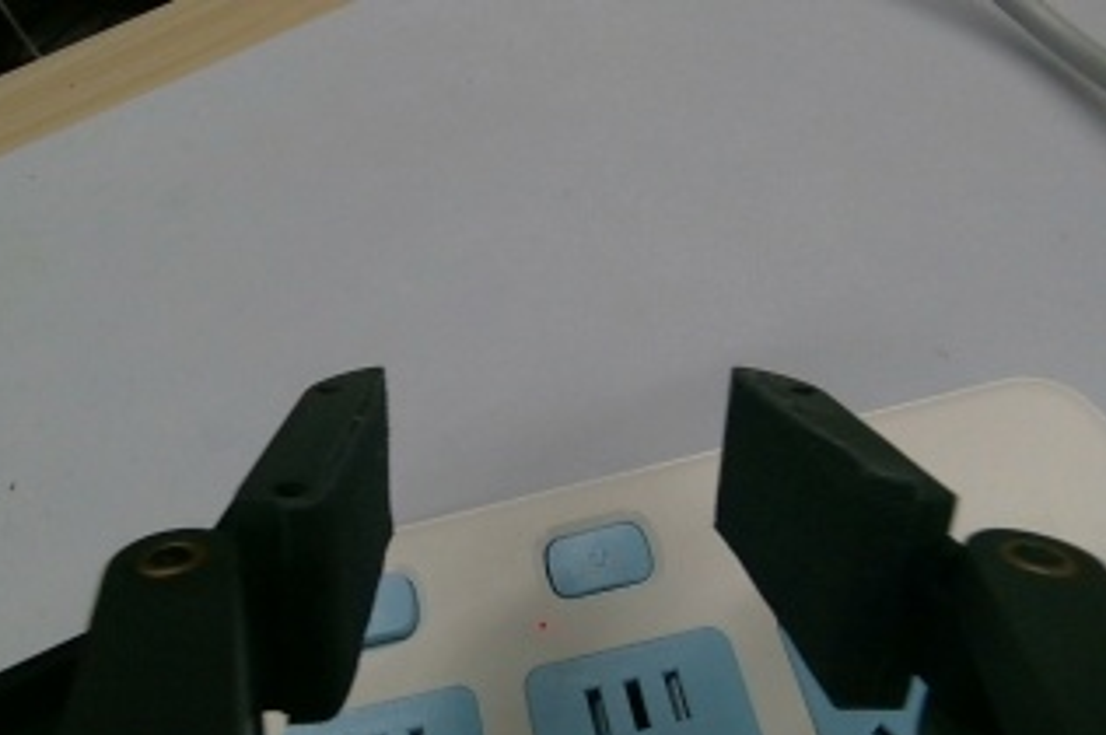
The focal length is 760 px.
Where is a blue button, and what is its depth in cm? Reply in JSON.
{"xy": [600, 561], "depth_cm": 13.2}
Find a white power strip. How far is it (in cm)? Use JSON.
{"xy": [1013, 442], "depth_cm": 13.0}
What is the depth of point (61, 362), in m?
0.220
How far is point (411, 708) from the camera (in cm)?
12.5
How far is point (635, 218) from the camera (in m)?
0.209
